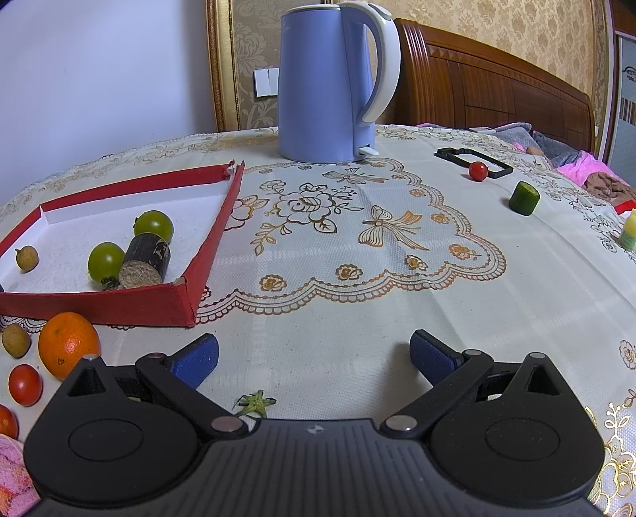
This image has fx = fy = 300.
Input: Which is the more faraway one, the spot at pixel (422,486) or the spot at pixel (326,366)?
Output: The spot at pixel (326,366).
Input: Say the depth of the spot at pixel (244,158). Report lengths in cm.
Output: About 41.8 centimetres.
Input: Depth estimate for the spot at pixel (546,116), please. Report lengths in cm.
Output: About 105.0 centimetres.
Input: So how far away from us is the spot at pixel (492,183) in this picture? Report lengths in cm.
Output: About 34.1 centimetres.
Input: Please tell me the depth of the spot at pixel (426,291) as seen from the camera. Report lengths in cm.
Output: About 18.4 centimetres.
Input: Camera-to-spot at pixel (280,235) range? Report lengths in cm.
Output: About 24.2 centimetres.
